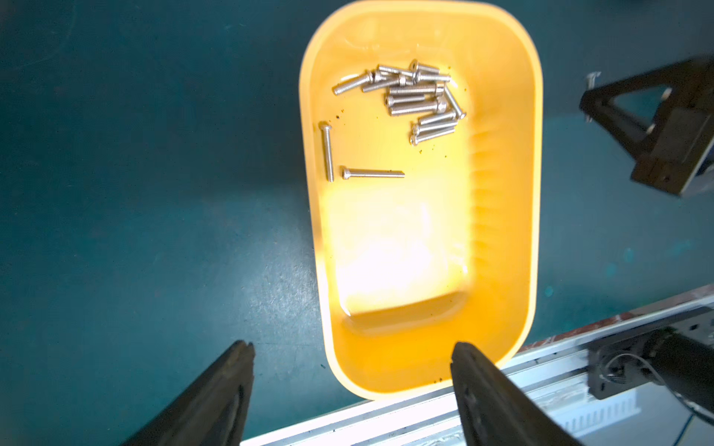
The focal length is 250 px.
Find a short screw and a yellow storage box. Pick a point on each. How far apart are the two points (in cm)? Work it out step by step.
Short screw: at (430, 106), depth ≈ 21.2 cm
Yellow storage box: at (427, 242), depth ≈ 23.4 cm
Gap across the image ≈ 11.1 cm
Depth gap = 23.4 - 21.2 = 2.2 cm
Distance = sqrt(gap across the image^2 + depth gap^2) = sqrt(11.1^2 + 2.2^2) = 11.3 cm
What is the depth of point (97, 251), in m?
0.187
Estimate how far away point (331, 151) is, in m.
0.207
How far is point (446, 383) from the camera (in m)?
0.181
